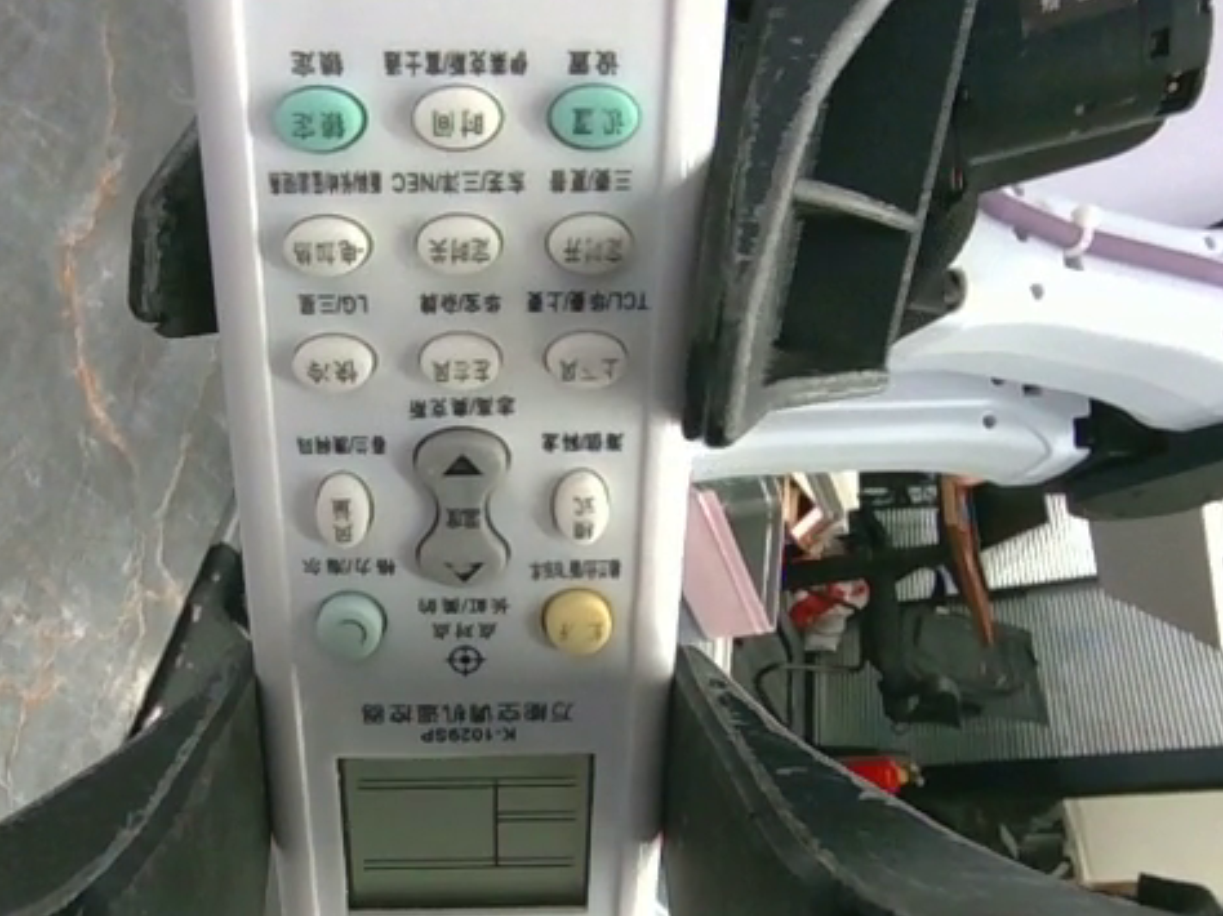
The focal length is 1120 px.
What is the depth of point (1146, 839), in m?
3.687
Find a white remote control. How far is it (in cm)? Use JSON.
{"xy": [455, 52], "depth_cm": 9.8}
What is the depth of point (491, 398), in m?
0.109
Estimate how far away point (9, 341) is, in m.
0.381
